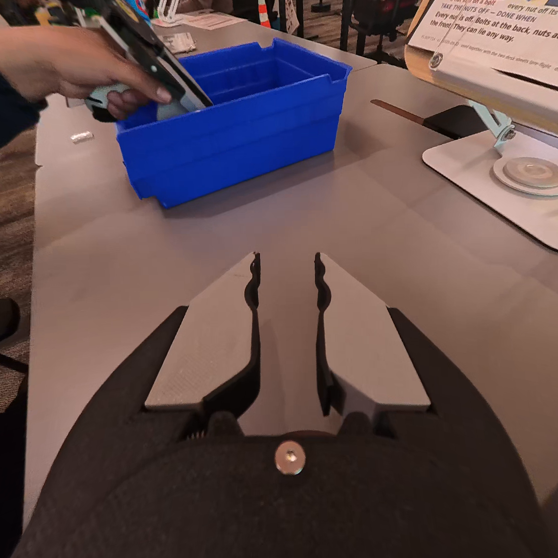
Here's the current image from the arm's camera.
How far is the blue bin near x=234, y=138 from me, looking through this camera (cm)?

roughly 31 cm

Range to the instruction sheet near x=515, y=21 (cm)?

roughly 21 cm

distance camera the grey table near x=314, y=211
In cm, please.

roughly 32 cm

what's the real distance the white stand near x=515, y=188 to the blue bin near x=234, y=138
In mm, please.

roughly 338 mm

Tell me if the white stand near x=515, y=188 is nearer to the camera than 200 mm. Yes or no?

no

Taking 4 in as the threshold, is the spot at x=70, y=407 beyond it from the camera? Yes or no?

yes

